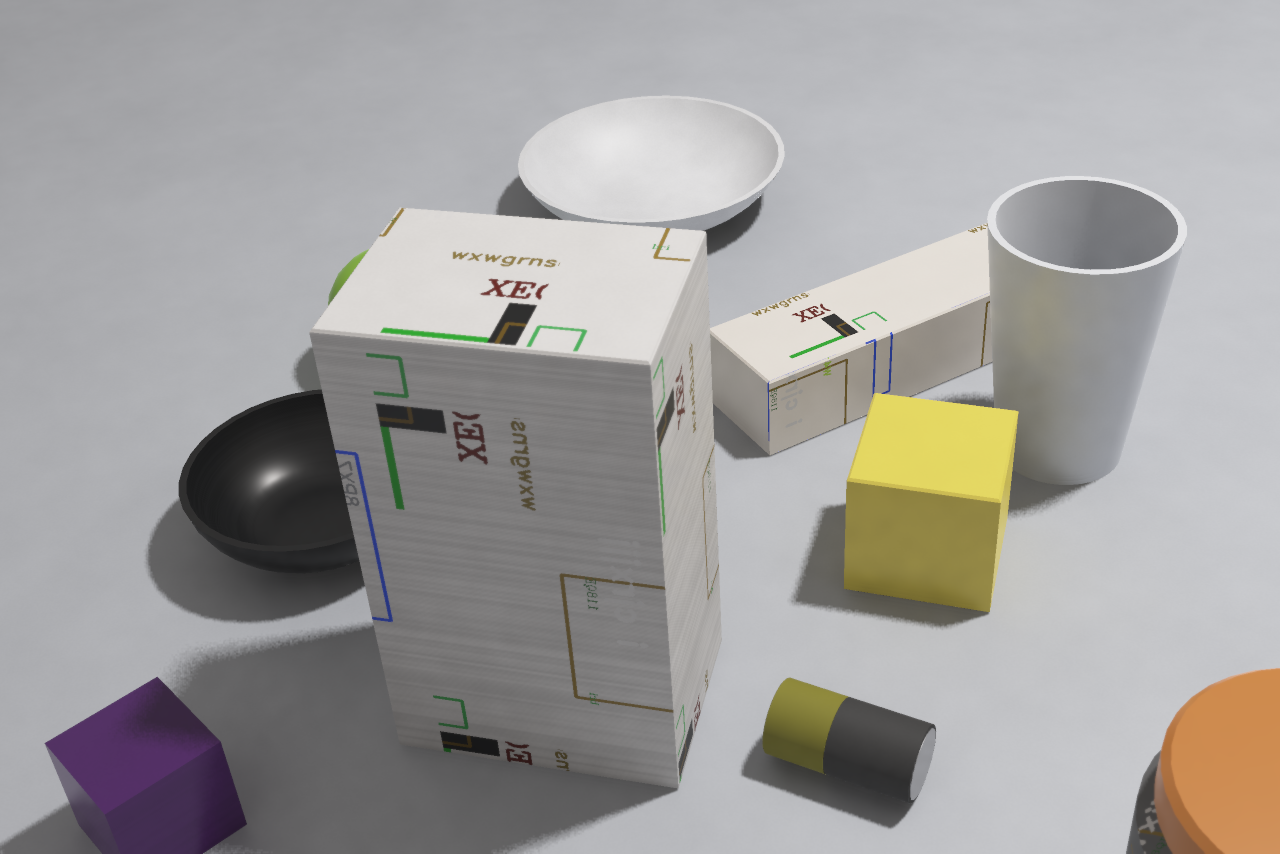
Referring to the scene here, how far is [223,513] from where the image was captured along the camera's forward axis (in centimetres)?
63.0

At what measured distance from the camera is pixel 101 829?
494 mm

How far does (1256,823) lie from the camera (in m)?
0.35

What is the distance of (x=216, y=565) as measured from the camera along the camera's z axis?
62.4 cm

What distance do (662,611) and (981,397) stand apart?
257 millimetres

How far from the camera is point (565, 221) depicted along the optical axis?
0.48 meters

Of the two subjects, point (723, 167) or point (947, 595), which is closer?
point (947, 595)

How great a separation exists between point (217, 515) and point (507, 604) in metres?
0.19

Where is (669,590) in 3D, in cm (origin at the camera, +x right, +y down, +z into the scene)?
(0.9, 4.8, 47.4)

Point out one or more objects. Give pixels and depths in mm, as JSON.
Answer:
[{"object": "bowl", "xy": [652, 162], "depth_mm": 854}, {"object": "cube", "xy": [929, 501], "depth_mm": 555}]

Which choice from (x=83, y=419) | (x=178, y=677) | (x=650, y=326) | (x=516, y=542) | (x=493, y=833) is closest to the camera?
(x=650, y=326)

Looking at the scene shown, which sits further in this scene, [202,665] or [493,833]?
[202,665]

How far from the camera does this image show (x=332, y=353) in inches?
17.51

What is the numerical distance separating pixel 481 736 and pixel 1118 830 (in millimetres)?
205

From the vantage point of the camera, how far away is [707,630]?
1.784 ft

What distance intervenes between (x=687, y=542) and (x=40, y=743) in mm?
241

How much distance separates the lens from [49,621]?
0.60 metres

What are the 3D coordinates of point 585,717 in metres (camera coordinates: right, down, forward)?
(-0.017, 0.092, 0.512)
